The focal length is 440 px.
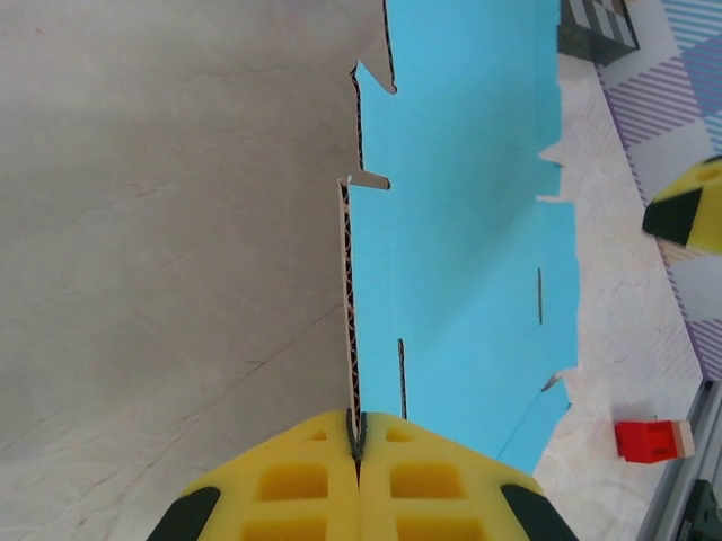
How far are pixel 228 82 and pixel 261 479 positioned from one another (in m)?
0.18

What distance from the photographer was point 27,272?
0.450 ft

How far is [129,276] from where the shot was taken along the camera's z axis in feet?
0.51

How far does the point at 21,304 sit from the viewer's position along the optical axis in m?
0.14

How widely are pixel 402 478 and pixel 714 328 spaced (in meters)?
0.73

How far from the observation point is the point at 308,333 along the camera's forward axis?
199mm

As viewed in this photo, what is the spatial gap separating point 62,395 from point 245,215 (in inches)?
3.70

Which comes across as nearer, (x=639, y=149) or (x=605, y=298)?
(x=605, y=298)

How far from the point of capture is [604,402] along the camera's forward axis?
367 mm

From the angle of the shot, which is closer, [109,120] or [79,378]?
[79,378]

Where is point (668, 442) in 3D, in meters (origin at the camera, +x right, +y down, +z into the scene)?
(0.270, 0.147, 0.378)

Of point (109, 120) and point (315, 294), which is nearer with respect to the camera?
point (109, 120)

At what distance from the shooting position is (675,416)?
0.47 metres

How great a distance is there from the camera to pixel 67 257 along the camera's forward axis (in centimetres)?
14.5

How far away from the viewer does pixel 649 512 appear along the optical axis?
37.5 cm

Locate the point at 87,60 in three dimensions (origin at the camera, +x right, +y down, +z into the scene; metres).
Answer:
(-0.100, -0.079, 0.163)

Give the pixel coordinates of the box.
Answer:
(474, 225)

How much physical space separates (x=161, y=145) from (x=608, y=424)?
1.269 ft
